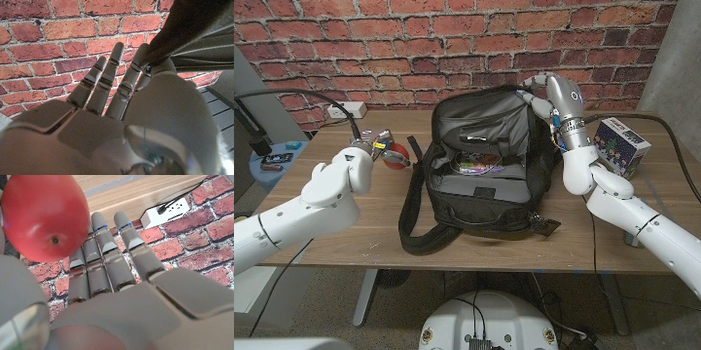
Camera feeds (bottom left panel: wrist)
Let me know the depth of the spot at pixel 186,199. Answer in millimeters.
651

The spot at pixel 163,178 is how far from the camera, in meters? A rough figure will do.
0.42

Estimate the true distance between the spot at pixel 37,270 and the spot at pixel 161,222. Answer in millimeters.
485

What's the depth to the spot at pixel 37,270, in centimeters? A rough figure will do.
54

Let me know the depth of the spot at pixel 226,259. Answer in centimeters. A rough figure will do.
62

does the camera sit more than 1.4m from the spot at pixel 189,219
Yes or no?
No

